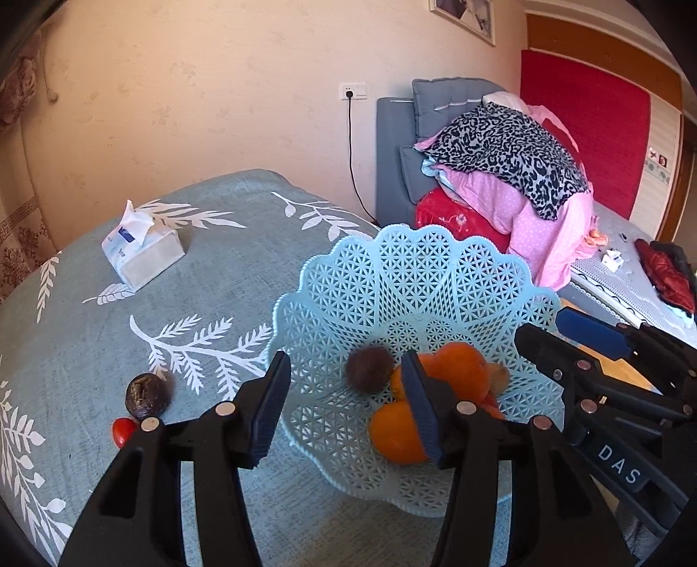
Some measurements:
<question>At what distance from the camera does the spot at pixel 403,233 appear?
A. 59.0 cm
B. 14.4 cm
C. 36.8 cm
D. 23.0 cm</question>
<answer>D</answer>
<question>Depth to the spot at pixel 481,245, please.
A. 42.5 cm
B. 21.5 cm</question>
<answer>B</answer>
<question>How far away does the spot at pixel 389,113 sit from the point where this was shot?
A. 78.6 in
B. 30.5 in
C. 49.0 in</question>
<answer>C</answer>
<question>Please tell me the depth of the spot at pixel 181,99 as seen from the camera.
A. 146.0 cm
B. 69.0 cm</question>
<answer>B</answer>
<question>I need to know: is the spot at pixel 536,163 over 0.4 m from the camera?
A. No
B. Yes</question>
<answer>B</answer>
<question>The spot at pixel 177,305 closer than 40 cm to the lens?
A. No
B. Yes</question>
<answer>B</answer>
